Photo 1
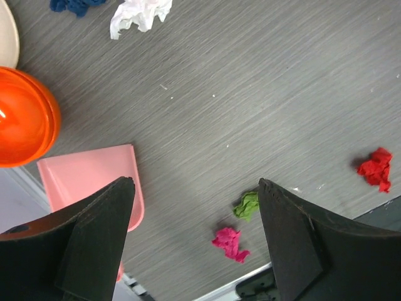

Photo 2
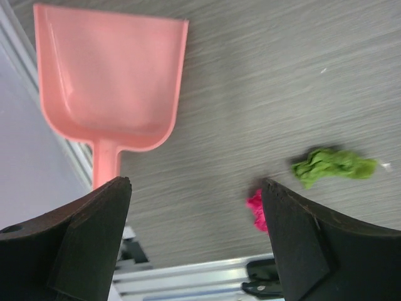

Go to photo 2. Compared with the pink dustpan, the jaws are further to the right in the image.
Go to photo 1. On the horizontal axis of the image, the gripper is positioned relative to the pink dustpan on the right.
